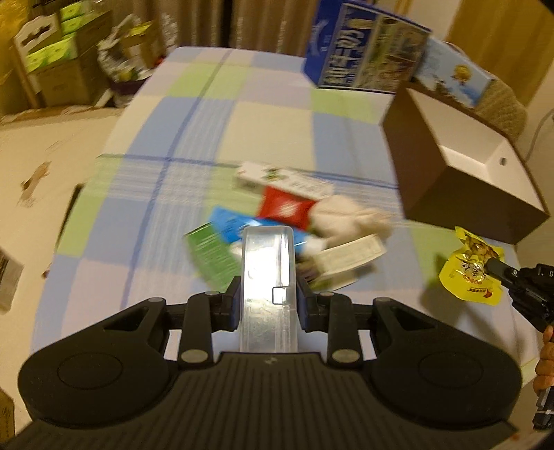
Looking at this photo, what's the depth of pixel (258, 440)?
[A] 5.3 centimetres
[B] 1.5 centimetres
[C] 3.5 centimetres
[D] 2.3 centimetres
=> C
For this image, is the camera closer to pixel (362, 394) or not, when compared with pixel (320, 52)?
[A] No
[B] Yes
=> B
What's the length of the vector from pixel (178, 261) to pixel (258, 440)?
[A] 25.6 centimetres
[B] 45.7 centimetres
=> A
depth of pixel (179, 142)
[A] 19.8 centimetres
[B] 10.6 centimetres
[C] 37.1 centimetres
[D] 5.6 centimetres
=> C
